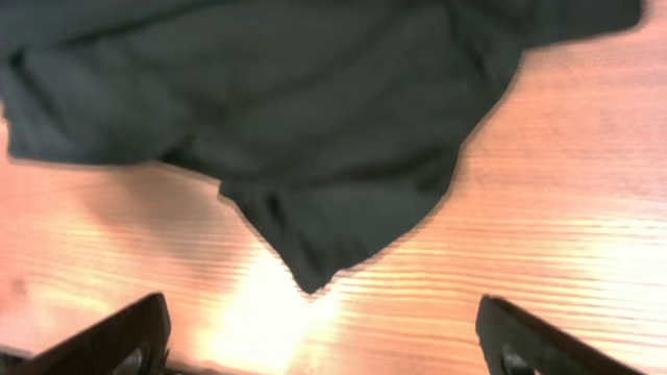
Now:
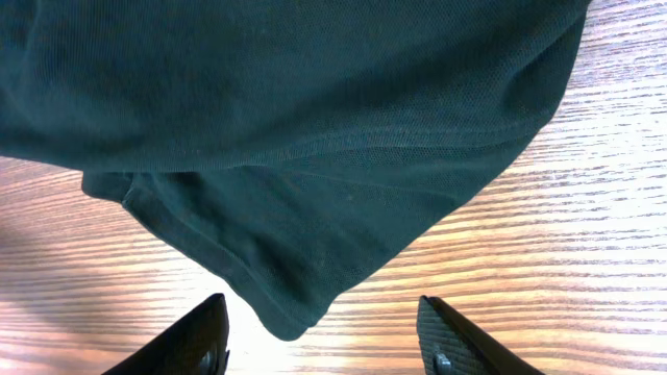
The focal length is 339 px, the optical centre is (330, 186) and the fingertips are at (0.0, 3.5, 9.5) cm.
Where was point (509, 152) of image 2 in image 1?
[424, 201]
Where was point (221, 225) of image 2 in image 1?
[283, 225]
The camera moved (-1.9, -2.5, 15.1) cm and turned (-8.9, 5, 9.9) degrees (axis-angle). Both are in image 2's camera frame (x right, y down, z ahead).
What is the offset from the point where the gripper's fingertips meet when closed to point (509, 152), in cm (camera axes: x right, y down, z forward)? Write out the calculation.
Match in image 1: (424, 201)
Lens distortion: small
Corrected for the turn = (424, 201) rotated by (8.9, -5, -9.9) degrees = (390, 135)
Parallax in x = 390 − 509 = -119 px
Pixels from centre = 390 − 330 = 60 px
Depth = (focal length × move right − pixels from centre × move ahead) / parallax = (339 × (-1.9) − 60 × 15.1) / (-119) = (-644.1 − 906) / (-119) = -1550.1 / (-119) = 13.0 cm
Right of the camera = (x − centre x) × depth / focal length = (509 − 330) × 13.0 / 339 = 6.9 cm
Down from the camera = (y − centre y) × depth / focal length = (152 − 186) × 13.0 / 339 = -1.3 cm
From the fingertips = (right, down, depth) − fingertips = (6.9, -1.3, 13.0) − (0.0, 3.5, 9.5) = (6.9, -4.8, 3.5) cm
Between the fingers? no
